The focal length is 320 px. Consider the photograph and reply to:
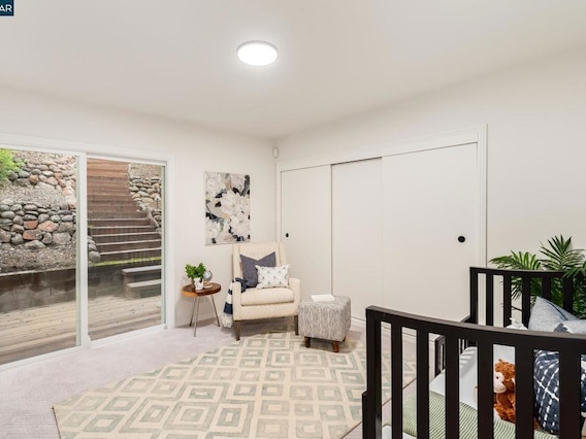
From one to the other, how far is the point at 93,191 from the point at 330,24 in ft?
8.85

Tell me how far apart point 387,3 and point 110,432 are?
2870 mm

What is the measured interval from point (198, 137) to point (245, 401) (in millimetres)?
2908

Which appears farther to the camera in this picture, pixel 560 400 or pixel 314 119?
pixel 314 119

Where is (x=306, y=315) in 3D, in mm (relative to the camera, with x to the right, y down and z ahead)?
(126, 911, 2993)

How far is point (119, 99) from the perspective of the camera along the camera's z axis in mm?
2911

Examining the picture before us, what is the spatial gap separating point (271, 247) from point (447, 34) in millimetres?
2802

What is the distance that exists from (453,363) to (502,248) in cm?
198

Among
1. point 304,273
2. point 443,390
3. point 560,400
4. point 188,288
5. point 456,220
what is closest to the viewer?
point 560,400

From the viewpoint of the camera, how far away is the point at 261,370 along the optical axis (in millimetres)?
2585

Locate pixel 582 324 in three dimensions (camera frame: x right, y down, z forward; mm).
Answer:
(1255, 455, 1431)

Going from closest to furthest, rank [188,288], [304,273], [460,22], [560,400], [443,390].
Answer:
[560,400] → [443,390] → [460,22] → [188,288] → [304,273]

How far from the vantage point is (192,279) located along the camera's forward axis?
345 cm

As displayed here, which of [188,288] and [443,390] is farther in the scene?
[188,288]

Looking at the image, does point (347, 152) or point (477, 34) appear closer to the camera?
point (477, 34)

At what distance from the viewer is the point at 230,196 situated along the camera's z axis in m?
4.10

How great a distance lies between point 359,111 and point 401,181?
3.01 ft

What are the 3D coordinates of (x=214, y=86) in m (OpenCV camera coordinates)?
(-0.68, -1.14, 2.67)

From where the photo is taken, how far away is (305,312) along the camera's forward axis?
300 cm

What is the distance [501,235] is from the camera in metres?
2.63

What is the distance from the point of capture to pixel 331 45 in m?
2.09

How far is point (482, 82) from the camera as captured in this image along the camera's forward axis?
2693 millimetres

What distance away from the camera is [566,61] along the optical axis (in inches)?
91.3
